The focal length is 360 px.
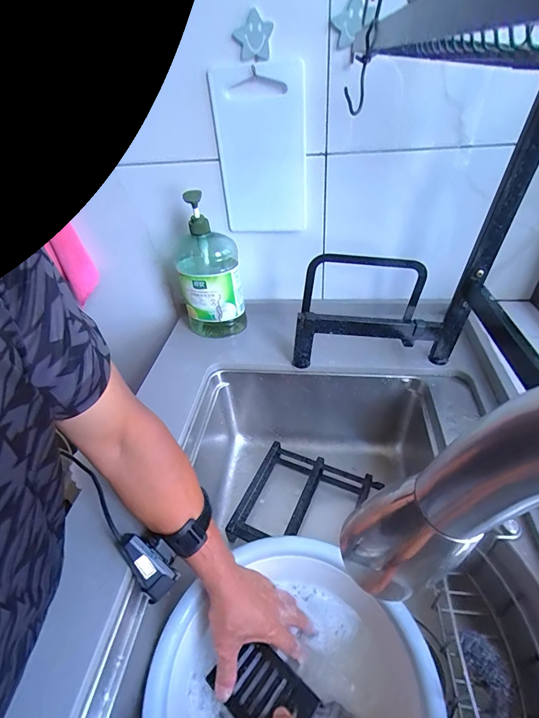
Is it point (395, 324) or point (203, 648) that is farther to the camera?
point (395, 324)

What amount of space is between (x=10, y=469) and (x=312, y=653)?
46.3 centimetres

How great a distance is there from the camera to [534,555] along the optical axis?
1.317ft

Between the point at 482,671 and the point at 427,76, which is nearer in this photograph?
the point at 482,671

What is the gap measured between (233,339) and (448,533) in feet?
2.197

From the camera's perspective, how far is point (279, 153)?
0.622 meters

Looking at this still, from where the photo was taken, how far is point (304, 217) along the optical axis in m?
0.677

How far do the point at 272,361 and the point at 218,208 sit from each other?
0.313m

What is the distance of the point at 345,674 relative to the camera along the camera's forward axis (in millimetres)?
473

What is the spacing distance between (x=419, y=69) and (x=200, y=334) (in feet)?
2.062

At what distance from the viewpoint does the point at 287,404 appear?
0.725m

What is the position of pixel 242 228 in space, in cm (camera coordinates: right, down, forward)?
(-5.3, -25.5, 71.0)

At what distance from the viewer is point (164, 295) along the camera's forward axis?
0.832m

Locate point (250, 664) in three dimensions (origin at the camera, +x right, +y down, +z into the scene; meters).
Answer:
(-0.025, 0.393, 0.469)

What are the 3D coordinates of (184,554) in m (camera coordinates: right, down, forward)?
(-0.096, 0.222, 0.413)

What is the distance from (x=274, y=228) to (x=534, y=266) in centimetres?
50.6

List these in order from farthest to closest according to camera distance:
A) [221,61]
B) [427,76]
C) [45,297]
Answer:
[427,76] → [221,61] → [45,297]

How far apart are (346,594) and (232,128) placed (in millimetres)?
739

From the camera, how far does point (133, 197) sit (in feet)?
2.366

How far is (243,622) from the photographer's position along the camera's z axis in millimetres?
442

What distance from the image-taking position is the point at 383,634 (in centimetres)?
46.6

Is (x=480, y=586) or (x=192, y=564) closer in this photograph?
(x=192, y=564)

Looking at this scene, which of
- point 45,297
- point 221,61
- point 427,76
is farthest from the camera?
point 427,76
